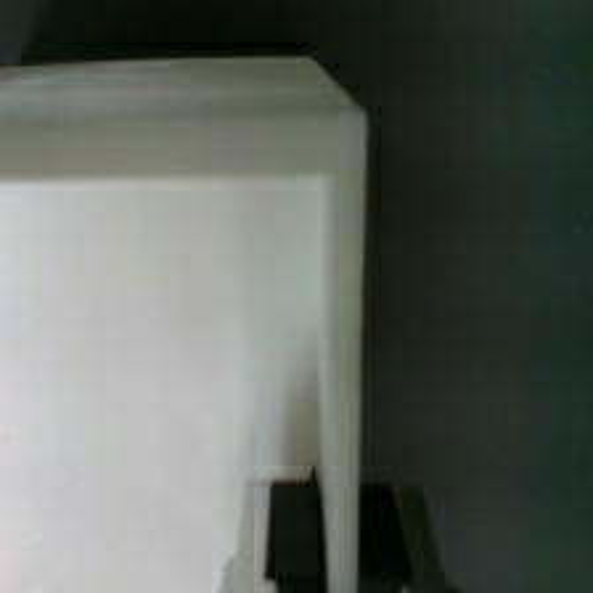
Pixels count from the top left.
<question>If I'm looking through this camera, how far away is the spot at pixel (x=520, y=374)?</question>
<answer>Roughly 20 cm from the viewpoint.</answer>
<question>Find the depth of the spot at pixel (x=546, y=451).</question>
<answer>Looks like 20 cm.</answer>
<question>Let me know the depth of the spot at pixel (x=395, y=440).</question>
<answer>20 cm or so.</answer>
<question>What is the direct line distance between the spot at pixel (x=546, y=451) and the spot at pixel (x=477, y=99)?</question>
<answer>I get 10 cm.</answer>
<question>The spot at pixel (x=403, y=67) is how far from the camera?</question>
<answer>The spot at pixel (x=403, y=67) sits about 17 cm away.</answer>
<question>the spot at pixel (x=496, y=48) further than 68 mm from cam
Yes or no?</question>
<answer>yes</answer>
